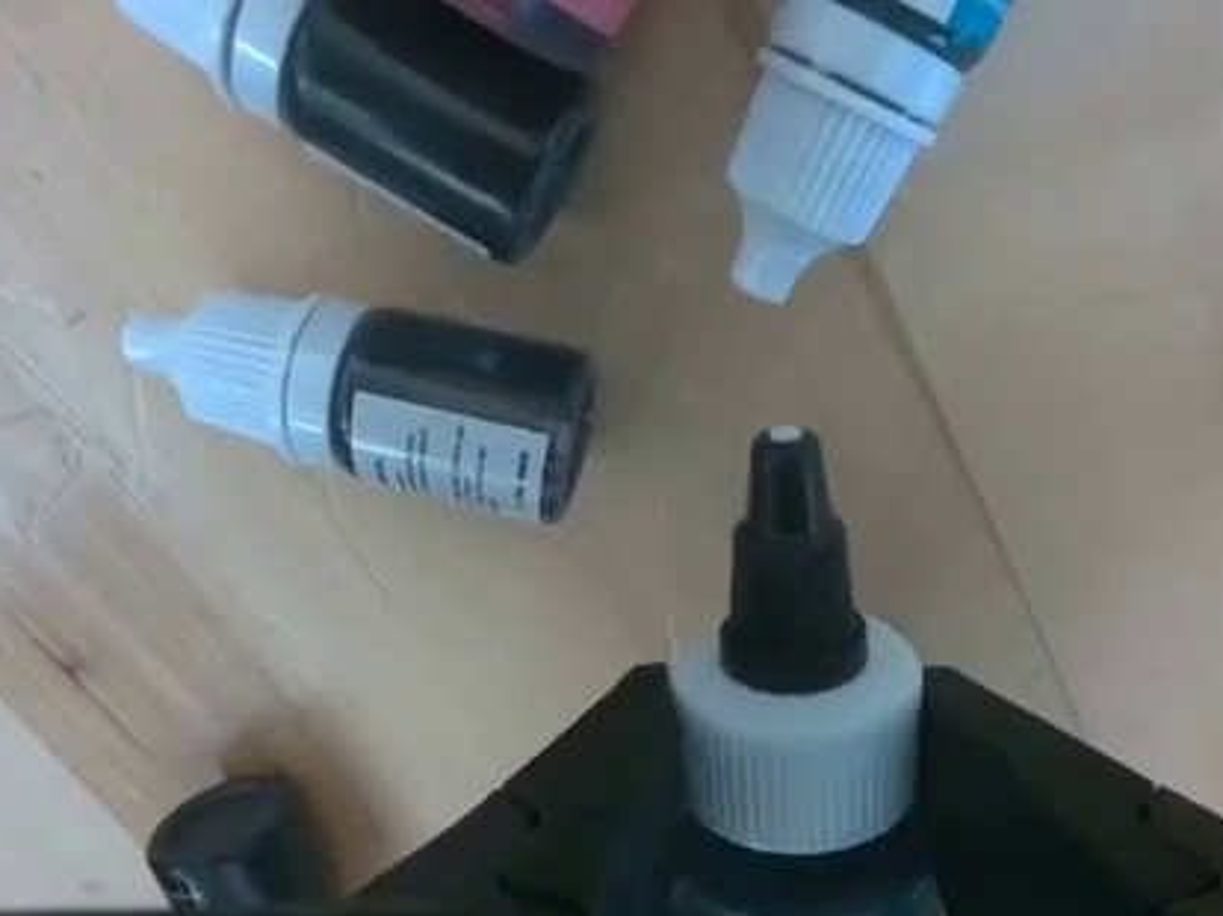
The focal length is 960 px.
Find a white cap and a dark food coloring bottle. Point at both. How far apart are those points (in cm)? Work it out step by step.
White cap: at (243, 356), depth ~ 9.6 cm
Dark food coloring bottle: at (435, 403), depth ~ 9.4 cm
Offset across the image ~ 2.0 cm
Depth offset = 9.6 - 9.4 = 0.2 cm
Total distance = sqrt(offset across the image**2 + depth offset**2) = sqrt(2.0**2 + 0.2**2) = 2.0 cm
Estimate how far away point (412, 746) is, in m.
0.135
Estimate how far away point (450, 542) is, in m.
0.120
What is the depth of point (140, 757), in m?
0.140
